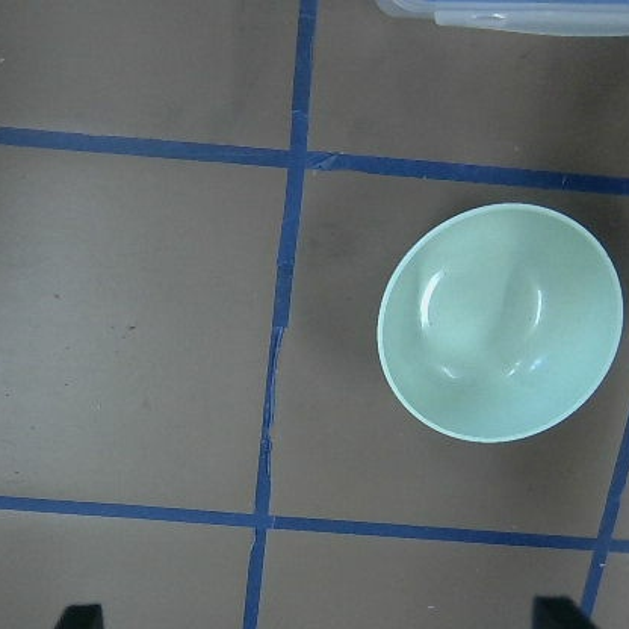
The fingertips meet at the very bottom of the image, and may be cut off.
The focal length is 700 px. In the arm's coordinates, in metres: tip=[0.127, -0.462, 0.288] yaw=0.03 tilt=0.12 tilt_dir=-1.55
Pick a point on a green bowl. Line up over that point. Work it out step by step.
Green bowl: at (498, 331)
Going straight down, the gripper lands at: (280, 348)
Gap right in the image ~ 0.136 m
Gap up in the image ~ 0.009 m
Image right, in the arm's axes = (cos(yaw), sin(yaw)) = (cos(0.03), sin(0.03)) = (1.000, 0.030)
Image up, in the arm's axes = (-sin(yaw), cos(yaw)) = (-0.030, 1.000)
Move = gap right * image right + gap up * image up = 0.136 * (1.000, 0.030) + 0.009 * (-0.030, 1.000) = (0.136, 0.013) m
Goal = tip + move = (0.127, -0.462) + (0.136, 0.013) = (0.263, -0.449) m
Distance to move = sqrt(0.136**2 + 0.013**2) = 0.137 m
Lined up before the move (within 0.02 m)? 0.137 >= 0.02, so no
